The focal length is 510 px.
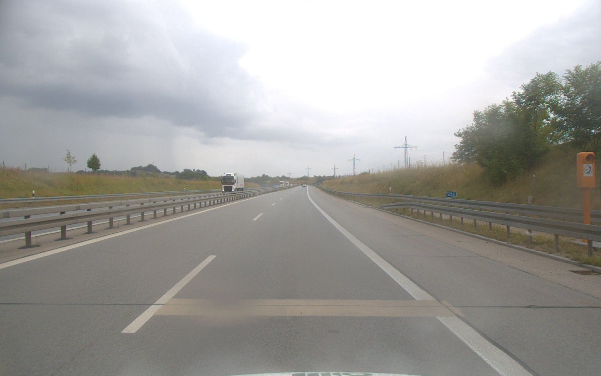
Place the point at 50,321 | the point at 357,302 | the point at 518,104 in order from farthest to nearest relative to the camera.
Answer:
the point at 518,104 → the point at 357,302 → the point at 50,321

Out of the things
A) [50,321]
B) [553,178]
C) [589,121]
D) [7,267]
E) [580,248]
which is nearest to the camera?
[50,321]

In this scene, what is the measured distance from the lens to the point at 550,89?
23.3m

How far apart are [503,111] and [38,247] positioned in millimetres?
26149

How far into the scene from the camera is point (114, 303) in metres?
6.56

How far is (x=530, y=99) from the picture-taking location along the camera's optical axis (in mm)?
26268

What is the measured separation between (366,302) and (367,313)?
0.62 metres

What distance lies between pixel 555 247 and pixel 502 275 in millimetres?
4058

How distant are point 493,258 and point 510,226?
4.30 meters

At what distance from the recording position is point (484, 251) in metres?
12.5

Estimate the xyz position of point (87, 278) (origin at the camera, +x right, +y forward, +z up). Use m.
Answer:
(-3.50, 8.11, -1.43)

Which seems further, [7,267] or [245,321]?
[7,267]

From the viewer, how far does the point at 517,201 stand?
71.3 ft

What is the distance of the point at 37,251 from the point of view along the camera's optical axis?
38.1ft

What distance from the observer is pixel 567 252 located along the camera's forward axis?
37.7 ft

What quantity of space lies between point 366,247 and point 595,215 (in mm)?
6174

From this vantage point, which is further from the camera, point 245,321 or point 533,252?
point 533,252

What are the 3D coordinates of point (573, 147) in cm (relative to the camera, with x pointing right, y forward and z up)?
(1157, 2180, 155)

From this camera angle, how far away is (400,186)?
4454 centimetres

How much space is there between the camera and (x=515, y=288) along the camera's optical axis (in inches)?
308

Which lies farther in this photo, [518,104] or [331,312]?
[518,104]

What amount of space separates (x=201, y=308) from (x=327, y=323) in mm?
1622

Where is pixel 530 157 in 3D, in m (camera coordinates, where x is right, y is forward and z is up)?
(11.80, 26.52, 1.39)
